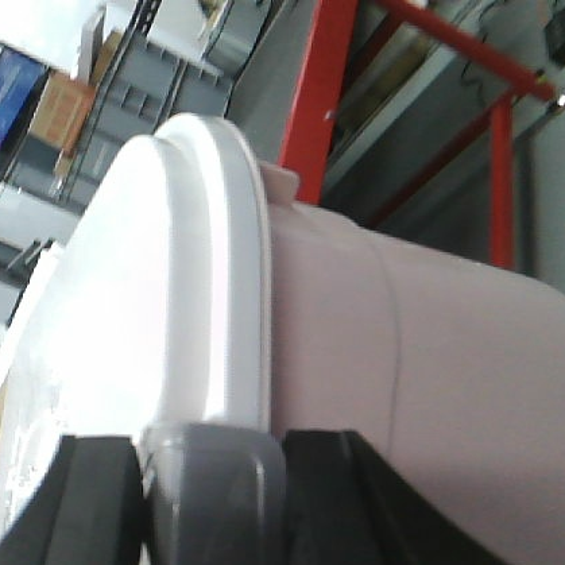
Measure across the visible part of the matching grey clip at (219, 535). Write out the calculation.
True size ≈ 2.1 cm
Edges: (145, 537), (283, 534)
Size in the image = sqrt((283 - 145)^2 + (537 - 534)^2) = 138 px
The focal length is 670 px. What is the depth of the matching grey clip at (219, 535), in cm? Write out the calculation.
Distance from the camera = focal length * true size / size in the image = 670 * 2.1 / 138 = 10.2 cm
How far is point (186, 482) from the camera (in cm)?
10.1
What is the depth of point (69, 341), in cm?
21.5
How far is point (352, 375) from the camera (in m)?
0.14
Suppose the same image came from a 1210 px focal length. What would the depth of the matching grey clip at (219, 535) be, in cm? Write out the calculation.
Distance from the camera = focal length * true size / size in the image = 1210 * 2.1 / 138 = 18.4 cm
